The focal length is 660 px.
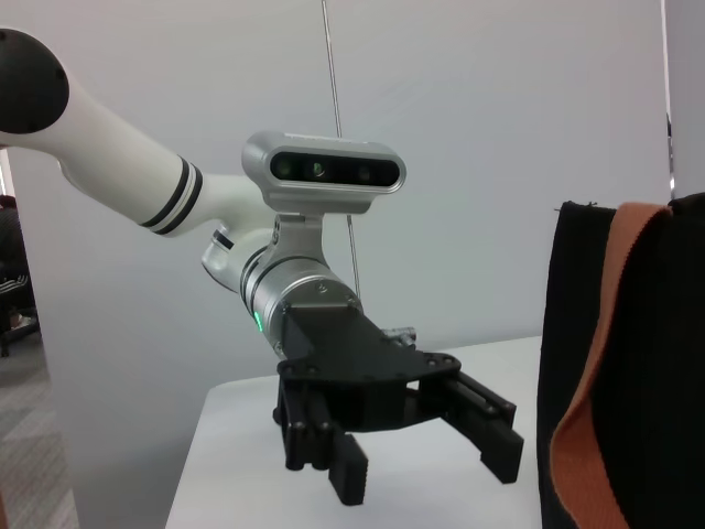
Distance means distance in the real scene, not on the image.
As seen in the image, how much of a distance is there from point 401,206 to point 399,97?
0.133m

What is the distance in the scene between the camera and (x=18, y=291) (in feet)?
11.254

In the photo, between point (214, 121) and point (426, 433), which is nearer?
point (426, 433)

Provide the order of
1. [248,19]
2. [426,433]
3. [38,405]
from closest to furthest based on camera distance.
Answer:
[426,433], [248,19], [38,405]

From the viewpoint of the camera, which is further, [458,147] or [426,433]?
[458,147]

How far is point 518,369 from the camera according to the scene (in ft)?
2.565

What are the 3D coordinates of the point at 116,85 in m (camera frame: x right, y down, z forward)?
(-0.284, -0.211, 0.785)

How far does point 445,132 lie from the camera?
32.78 inches

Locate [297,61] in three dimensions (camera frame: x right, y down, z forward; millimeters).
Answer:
(-74, -245, 801)

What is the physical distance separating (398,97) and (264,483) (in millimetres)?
477

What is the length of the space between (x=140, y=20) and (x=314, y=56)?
203 millimetres

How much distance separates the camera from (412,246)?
85.0 cm

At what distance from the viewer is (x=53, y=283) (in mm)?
822

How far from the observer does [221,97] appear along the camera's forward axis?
0.799m

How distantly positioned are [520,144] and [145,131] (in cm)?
45.8

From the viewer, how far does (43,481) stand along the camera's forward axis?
189.8 centimetres

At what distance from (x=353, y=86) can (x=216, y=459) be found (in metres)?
0.456

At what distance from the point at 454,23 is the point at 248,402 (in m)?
0.516

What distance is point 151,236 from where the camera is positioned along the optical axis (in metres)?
0.823

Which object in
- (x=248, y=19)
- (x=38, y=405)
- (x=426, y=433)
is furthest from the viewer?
(x=38, y=405)

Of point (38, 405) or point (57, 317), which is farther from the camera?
point (38, 405)

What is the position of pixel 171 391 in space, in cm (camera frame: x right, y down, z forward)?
(-24.1, 16.1, 85.7)

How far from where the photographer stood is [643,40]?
2.750ft
